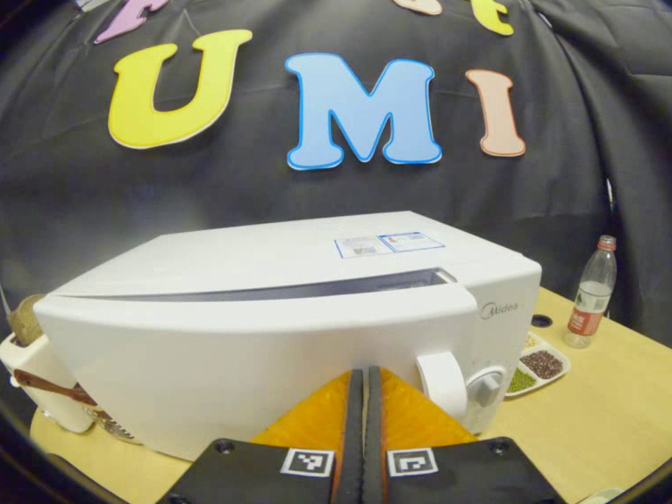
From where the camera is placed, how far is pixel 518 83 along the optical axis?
2.023ft

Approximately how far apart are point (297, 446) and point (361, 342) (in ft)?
0.237

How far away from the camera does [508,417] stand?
0.270m

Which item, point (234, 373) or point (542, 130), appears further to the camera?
point (542, 130)

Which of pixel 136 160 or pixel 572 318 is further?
pixel 136 160

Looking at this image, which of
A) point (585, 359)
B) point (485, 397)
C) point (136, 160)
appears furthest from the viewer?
point (136, 160)

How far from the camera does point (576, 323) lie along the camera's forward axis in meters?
0.365

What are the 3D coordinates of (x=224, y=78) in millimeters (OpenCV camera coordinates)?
(-260, -425, 481)

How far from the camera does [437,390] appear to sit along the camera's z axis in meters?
0.126

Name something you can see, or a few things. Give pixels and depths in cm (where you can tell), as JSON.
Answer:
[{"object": "desk", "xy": [626, 417]}, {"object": "white microwave oven", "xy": [296, 318], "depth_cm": 13.8}, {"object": "white appliance", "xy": [37, 364]}]

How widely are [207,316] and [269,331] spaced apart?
0.120ft

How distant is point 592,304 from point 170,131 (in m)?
0.898

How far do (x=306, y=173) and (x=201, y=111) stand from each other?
0.942ft

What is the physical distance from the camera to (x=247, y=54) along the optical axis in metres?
0.482

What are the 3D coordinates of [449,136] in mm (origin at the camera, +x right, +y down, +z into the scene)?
(278, -329, 619)

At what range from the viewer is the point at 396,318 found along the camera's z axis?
0.138m

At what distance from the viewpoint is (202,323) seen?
0.135 meters

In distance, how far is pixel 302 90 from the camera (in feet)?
1.739
